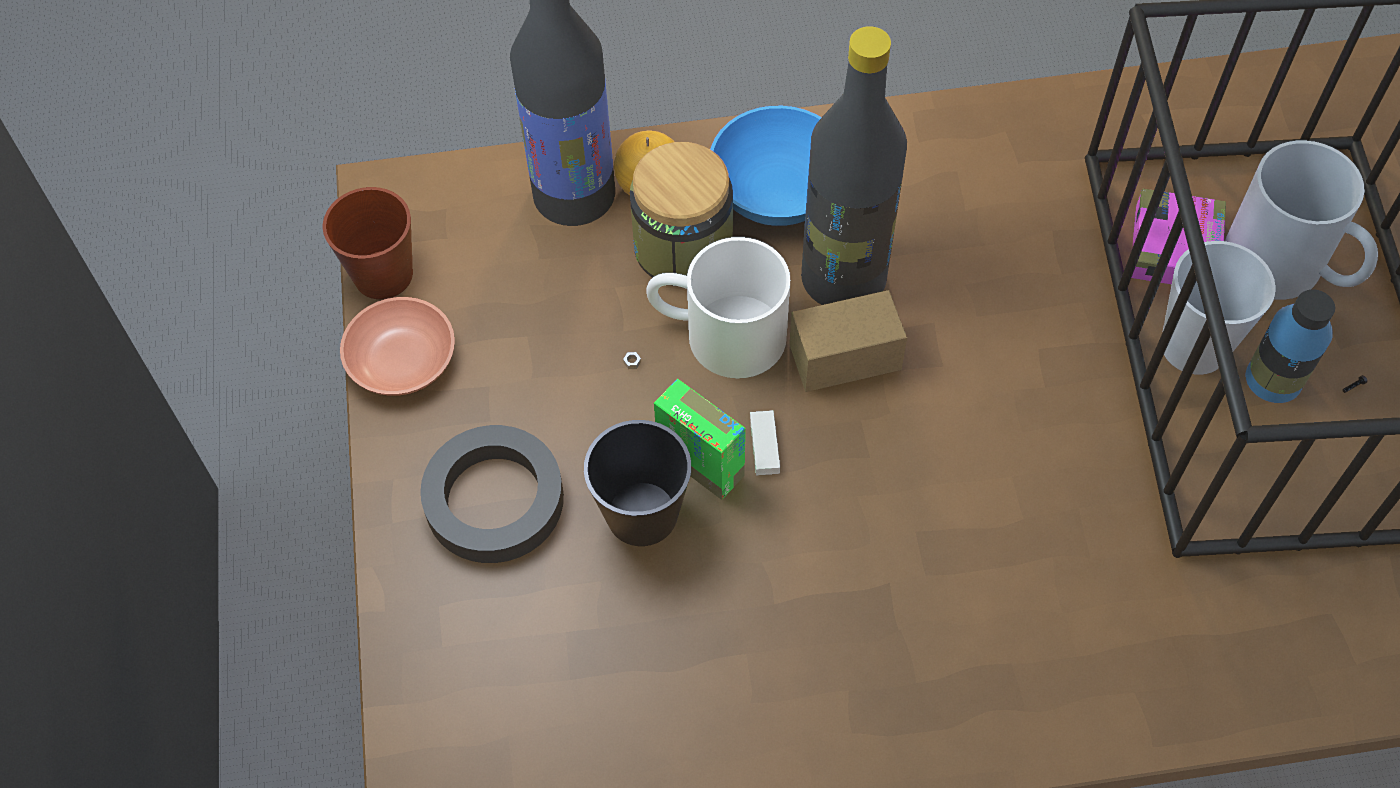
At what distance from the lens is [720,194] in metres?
1.374

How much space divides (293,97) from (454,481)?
1.177 meters

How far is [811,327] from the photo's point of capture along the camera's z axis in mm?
1366

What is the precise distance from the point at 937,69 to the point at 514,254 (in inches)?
42.67

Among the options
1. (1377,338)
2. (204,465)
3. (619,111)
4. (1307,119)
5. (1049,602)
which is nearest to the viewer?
(1049,602)

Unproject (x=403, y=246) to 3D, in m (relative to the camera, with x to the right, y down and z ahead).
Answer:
(-0.252, -0.125, 1.394)

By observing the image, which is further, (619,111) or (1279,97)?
(619,111)

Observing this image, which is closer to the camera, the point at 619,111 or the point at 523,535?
the point at 523,535

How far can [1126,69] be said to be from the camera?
1571 millimetres

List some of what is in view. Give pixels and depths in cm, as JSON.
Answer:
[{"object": "cup", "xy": [638, 479], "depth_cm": 134.6}, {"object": "mug", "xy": [1306, 195], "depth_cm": 143.5}]

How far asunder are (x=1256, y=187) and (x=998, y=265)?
0.226 m

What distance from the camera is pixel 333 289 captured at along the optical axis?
218.7cm

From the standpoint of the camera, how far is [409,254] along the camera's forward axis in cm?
142.1

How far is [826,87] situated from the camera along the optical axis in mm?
2351

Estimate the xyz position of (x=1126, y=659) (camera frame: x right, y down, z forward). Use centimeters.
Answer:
(33.1, 20.6, 127.3)

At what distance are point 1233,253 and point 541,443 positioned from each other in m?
0.590

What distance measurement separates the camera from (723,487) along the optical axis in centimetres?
132.9

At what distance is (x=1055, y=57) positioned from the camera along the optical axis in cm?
237.4
